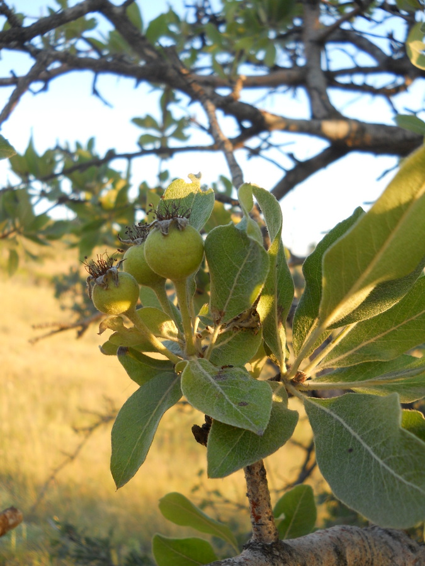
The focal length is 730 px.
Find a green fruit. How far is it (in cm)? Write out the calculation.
Location: (174, 251)
Opposite edges: (145, 255), (203, 249)
Apparent span = sqrt((203 - 145)**2 + (255 - 249)**2) = 58 px
Real span ~ 1.5 cm
Depth = focal length * real span / apparent span = 730 * 1.5 / 58 = 18.9 cm
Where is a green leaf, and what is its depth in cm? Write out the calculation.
Location: (275, 278)
Opposite edges: (270, 193), (279, 363)
Apparent span = sqrt((279 - 270)**2 + (363 - 193)**2) = 170 px
Real span ~ 4.7 cm
Depth = focal length * real span / apparent span = 730 * 4.7 / 170 = 20.2 cm
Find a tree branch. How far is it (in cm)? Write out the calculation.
Location: (260, 505)
Opposite edges: (254, 463), (266, 543)
Apparent span = sqrt((266 - 254)**2 + (543 - 463)**2) = 81 px
Real span ~ 2.2 cm
Depth = focal length * real span / apparent span = 730 * 2.2 / 81 = 19.8 cm
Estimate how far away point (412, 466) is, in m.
0.163
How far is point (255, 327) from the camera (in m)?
0.205
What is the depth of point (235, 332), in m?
0.204
